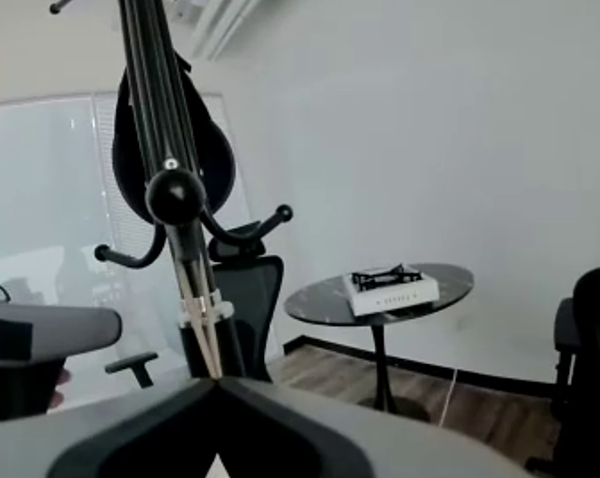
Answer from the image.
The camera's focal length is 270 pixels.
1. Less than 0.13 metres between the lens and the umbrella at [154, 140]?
no
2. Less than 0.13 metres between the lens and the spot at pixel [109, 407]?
yes
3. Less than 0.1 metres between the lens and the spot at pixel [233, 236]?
no
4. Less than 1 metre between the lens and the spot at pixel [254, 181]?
no
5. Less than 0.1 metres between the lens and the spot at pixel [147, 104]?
no
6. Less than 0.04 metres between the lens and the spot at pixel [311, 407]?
no
